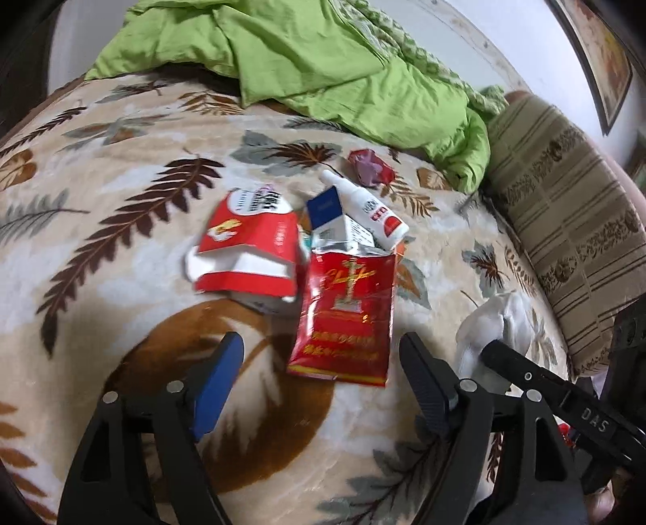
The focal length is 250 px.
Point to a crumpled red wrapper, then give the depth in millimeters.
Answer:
(370, 166), 309 millimeters

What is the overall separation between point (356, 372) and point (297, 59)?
0.485 meters

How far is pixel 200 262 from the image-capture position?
153 mm

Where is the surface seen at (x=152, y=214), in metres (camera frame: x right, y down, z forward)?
(-0.138, -0.045, 0.165)

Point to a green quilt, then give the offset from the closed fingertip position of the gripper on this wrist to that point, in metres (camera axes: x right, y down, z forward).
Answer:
[323,61], offset (0.003, -0.436, 0.223)

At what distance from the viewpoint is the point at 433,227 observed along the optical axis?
343mm

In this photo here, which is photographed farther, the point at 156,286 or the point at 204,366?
the point at 156,286

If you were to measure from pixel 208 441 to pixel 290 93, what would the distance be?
20.04 inches

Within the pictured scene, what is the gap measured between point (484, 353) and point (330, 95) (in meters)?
0.530

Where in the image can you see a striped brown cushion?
[565, 210]

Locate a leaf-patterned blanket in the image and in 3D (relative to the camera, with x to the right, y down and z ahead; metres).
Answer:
(121, 250), at (-0.144, -0.013, 0.135)

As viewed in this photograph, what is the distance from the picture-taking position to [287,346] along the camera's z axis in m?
0.153

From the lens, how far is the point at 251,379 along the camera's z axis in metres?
0.129

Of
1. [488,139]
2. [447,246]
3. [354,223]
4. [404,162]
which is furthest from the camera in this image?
[488,139]

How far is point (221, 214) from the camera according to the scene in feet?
0.560

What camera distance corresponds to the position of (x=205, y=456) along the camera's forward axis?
89mm

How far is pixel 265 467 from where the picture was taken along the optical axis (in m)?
0.098

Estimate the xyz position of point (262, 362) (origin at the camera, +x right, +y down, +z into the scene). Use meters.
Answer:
(-0.036, 0.056, 0.139)

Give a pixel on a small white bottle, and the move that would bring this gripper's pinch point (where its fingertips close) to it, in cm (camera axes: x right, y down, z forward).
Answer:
(365, 208), offset (3.8, -8.7, 7.8)

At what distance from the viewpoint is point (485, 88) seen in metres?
0.686

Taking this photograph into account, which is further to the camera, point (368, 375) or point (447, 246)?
point (447, 246)

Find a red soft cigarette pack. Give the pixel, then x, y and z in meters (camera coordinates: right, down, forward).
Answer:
(345, 315), at (0.013, 0.026, 0.136)

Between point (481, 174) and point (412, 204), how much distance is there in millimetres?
367
